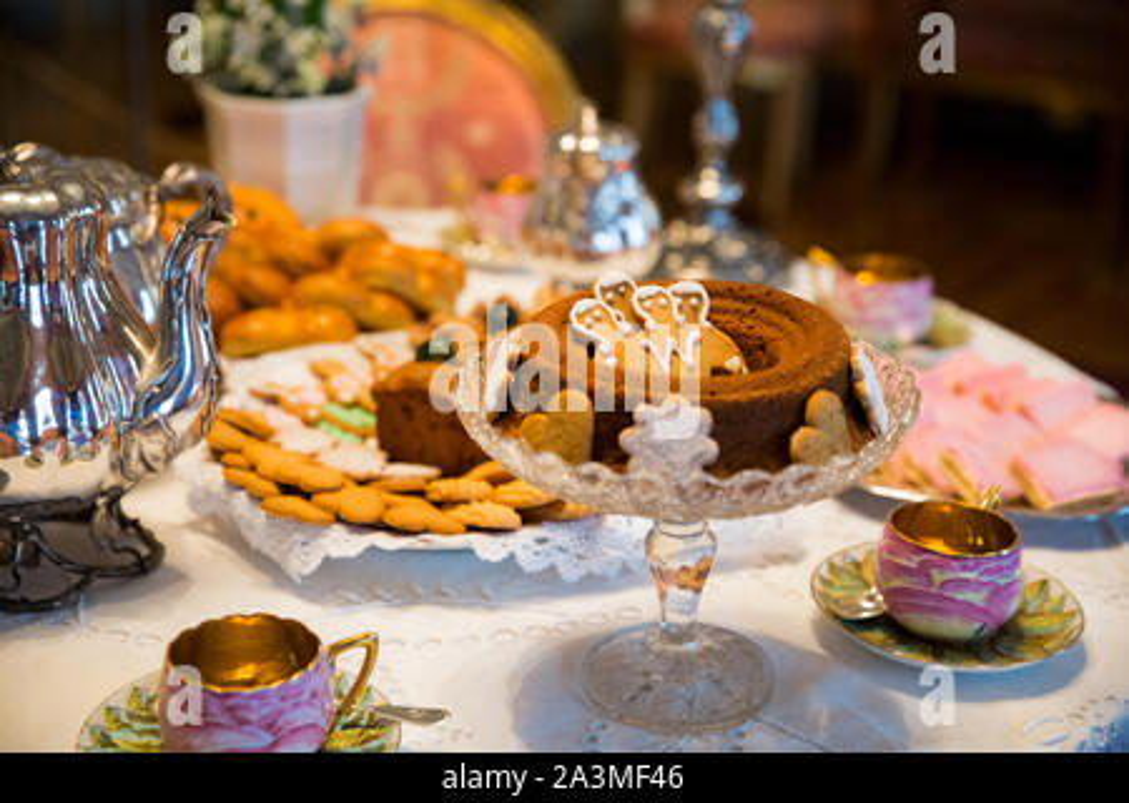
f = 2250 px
Out of the plate of cookies at (352, 462) and the floral patterned saucer at (144, 723), which one is the farther away? Answer in JSON. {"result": "plate of cookies"}
Let me know the depth of the white lace doily at (505, 545). Use centimeters. Round it. Answer in JSON. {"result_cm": 119}
i need the depth for the pink porcelain teacup at (254, 686)
Use centimeters. Round it. Answer in JSON. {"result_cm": 99}
How much extra depth does point (206, 523) have over the pastry at (731, 397) in centimeters? Round it. Answer in JSON. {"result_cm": 22}
